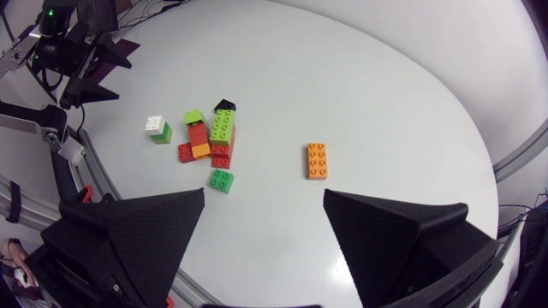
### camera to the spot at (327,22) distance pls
600 mm

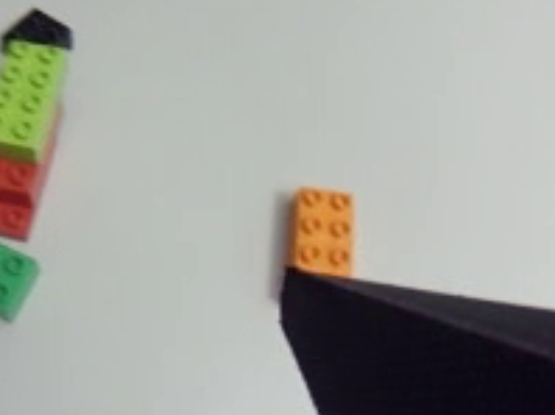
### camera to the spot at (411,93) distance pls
414 mm

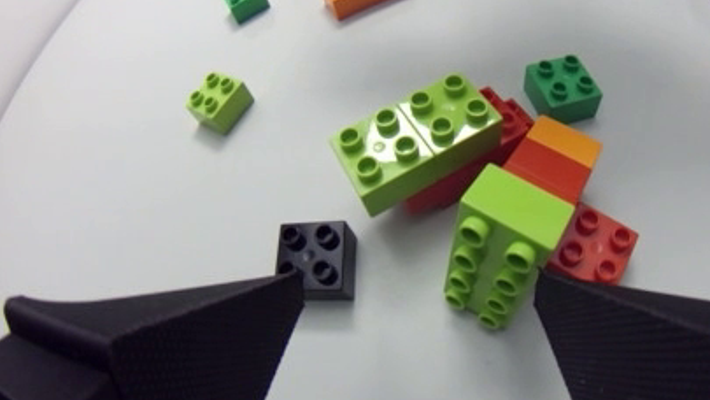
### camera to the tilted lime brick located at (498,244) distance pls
115 mm

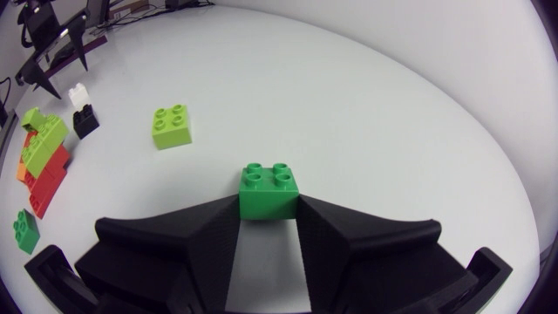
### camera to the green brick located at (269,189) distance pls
105 mm

